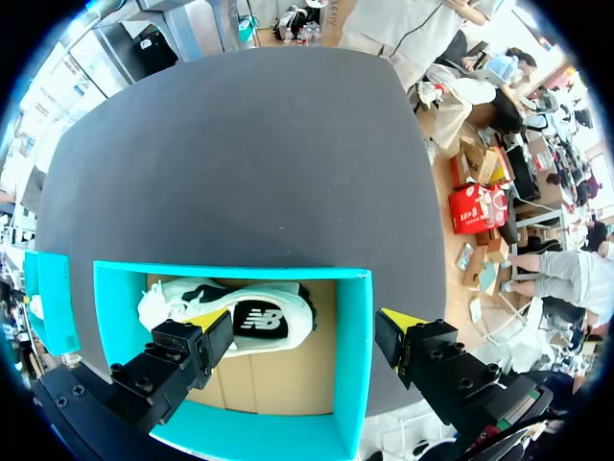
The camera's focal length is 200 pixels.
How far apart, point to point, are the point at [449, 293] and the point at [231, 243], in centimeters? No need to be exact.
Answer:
141 cm
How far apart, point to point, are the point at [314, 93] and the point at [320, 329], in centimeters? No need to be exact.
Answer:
49 cm
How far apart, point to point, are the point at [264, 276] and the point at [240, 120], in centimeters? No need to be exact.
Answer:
35 cm
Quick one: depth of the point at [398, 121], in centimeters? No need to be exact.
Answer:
39 cm
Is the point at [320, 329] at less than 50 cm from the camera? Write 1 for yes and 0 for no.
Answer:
1
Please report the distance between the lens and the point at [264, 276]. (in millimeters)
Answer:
184 mm
